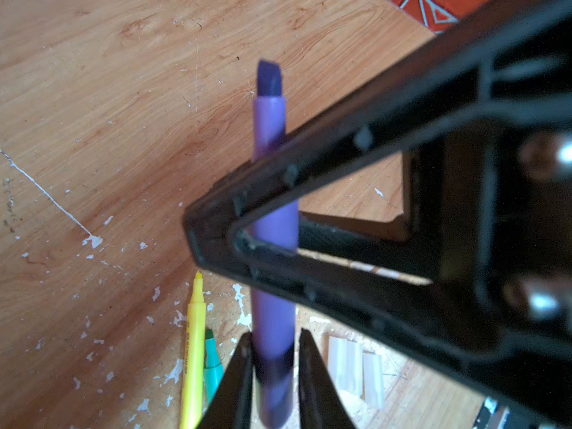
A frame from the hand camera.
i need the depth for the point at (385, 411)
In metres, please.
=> About 0.215 m from the camera.
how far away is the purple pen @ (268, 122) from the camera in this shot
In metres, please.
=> Close to 0.061 m.
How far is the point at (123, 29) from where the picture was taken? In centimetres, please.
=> Looks like 30.4 cm.
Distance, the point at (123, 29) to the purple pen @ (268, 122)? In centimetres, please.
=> About 38.7 cm, straight-line.
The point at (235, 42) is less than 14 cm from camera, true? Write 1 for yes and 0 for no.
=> 0
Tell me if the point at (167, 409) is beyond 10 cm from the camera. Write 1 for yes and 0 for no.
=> 1
